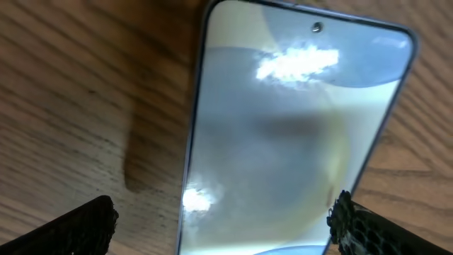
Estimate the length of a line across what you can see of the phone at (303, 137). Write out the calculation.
Physical size ~ 8.0 cm
Edges: (191, 123), (372, 146)
Size in the image = sqrt((372 - 191)**2 + (146 - 123)**2) = 182 px
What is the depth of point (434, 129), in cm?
10.3
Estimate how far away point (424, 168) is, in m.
0.110
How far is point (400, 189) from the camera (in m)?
0.115
